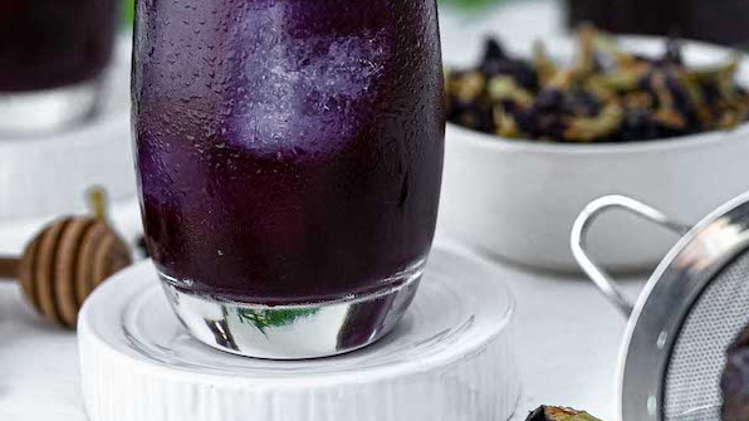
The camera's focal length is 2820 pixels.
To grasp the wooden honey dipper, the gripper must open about 0.03 m.
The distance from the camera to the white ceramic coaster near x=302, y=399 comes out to 0.58 m.
